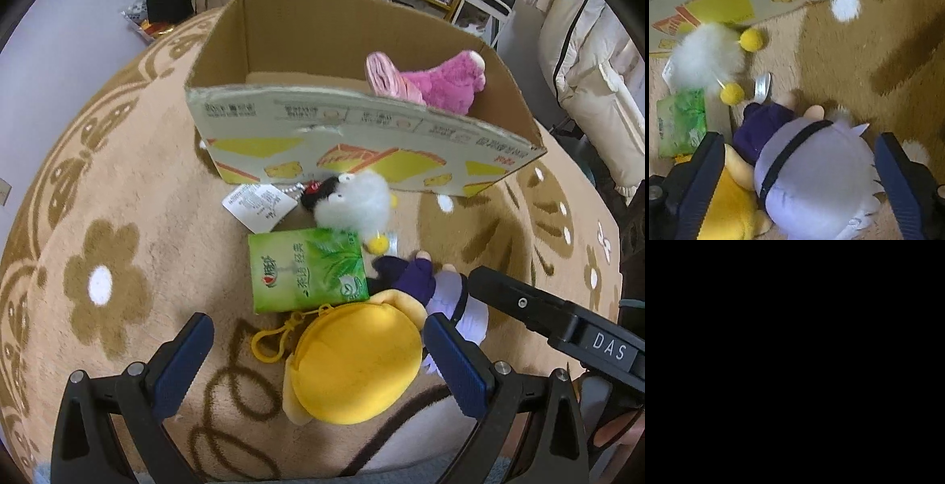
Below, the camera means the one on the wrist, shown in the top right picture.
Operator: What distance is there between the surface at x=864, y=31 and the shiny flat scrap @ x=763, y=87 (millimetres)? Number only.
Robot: 80
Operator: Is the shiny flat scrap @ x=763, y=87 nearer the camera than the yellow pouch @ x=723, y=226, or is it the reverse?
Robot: yellow pouch
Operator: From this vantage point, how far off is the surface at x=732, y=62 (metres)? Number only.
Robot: 0.190
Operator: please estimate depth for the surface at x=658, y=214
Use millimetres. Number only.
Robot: 73
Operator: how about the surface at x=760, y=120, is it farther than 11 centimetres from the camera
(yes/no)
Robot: Yes.
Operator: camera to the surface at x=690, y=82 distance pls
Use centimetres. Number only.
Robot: 18.8
